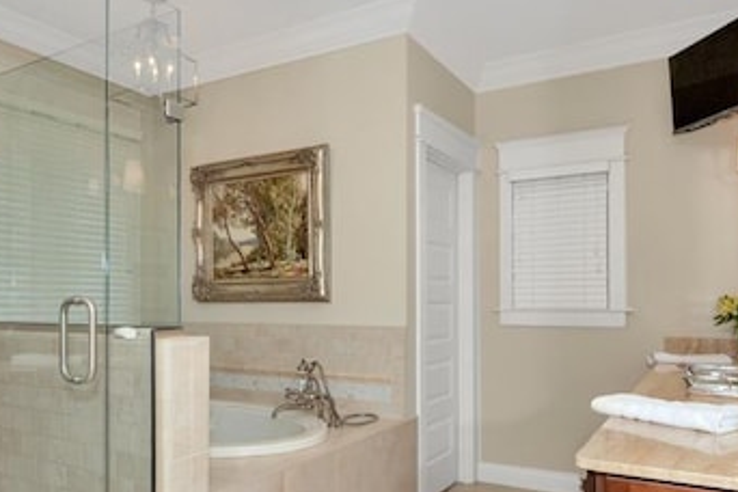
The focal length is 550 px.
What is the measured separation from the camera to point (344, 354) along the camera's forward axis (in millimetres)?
3134

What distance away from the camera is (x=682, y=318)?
3162 mm

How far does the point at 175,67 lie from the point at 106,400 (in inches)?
50.5

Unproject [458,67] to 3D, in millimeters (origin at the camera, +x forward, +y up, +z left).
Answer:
(3649, 1113, -579)

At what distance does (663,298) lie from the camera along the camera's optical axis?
322 centimetres

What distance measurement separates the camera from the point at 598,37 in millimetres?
3473

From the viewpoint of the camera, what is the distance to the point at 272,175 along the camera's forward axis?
11.3 feet

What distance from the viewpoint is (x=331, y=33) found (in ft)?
10.9

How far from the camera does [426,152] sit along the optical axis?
3286 millimetres

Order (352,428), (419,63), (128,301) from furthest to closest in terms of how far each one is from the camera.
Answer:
(419,63)
(352,428)
(128,301)

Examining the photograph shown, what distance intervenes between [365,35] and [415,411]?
211 centimetres

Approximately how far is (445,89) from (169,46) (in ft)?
5.84

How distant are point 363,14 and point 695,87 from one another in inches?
72.8

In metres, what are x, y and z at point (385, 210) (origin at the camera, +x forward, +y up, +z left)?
(3.08, 0.18, -0.09)

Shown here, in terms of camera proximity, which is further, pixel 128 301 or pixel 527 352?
pixel 527 352

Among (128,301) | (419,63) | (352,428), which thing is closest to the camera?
(128,301)

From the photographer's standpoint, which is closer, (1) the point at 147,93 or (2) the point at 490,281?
(1) the point at 147,93

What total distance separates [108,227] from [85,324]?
322 millimetres

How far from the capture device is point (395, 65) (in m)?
3.13

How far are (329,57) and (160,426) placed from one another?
239 centimetres

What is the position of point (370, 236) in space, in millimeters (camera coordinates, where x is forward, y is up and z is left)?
(3122, 39, -12)

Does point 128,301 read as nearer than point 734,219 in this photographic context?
Yes

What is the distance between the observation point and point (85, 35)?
2.19m
